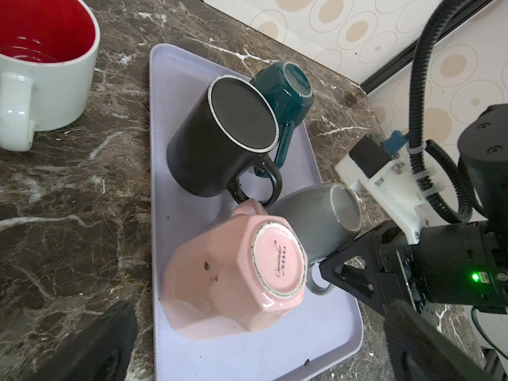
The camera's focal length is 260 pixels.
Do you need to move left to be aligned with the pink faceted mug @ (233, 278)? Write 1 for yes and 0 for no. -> 1
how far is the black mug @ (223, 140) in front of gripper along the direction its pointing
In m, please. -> Still 0.141 metres.
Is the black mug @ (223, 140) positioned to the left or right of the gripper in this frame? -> The black mug @ (223, 140)? left.
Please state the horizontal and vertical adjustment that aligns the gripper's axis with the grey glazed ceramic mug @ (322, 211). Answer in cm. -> The in-plane displacement from the gripper axis to the grey glazed ceramic mug @ (322, 211) amounts to 6.2 centimetres to the right and 5.3 centimetres down.
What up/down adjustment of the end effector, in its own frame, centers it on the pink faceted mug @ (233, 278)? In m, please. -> The gripper's vertical error to the pink faceted mug @ (233, 278), expressed in its own frame, is 0.036 metres down.
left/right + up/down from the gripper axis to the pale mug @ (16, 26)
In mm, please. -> The sideways and vertical offset from the gripper's axis to the pale mug @ (16, 26) is 195 millimetres to the left and 94 millimetres up.
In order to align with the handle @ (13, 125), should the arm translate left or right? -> Pretty sure it's left.
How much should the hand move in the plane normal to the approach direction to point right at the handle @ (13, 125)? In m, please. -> The in-plane displacement from the gripper axis to the handle @ (13, 125) amounts to 0.153 metres to the left and 0.041 metres up.
